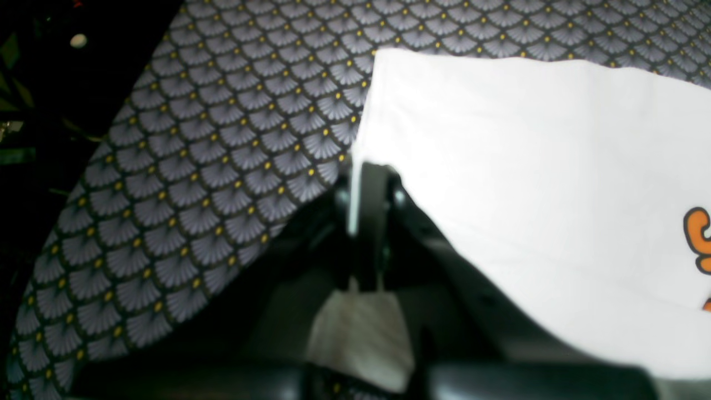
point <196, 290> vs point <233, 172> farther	point <233, 172>
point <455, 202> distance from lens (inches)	8.9
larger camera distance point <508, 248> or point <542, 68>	point <542, 68>
